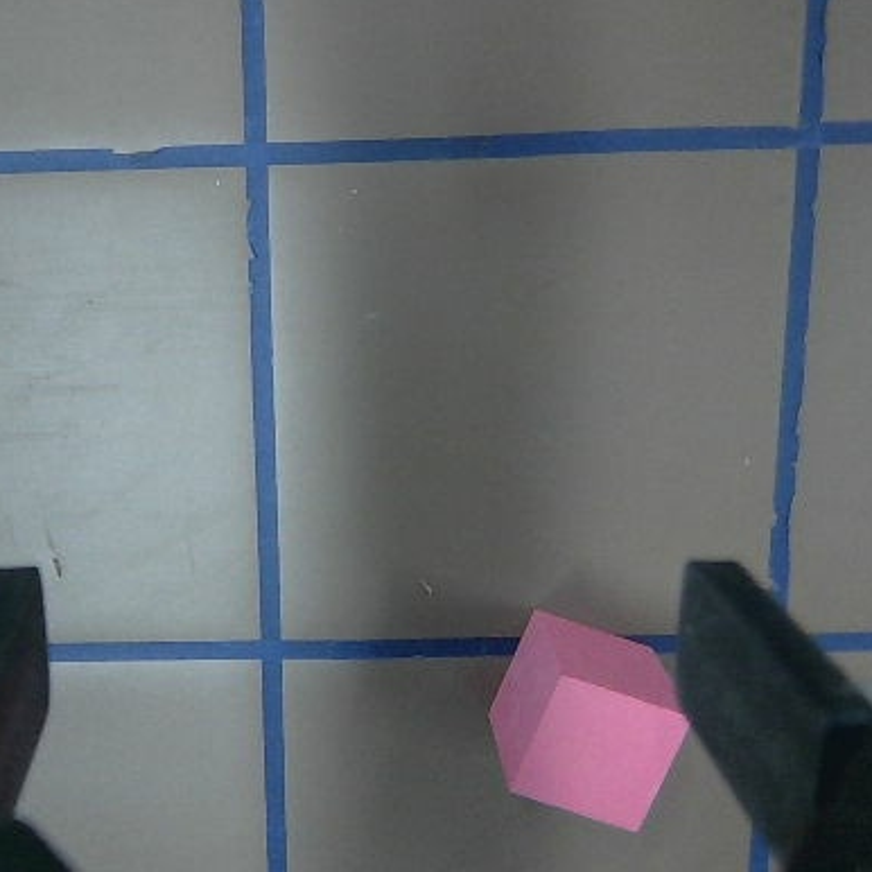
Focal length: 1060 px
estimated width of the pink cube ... 8 cm.
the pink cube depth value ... 45 cm.
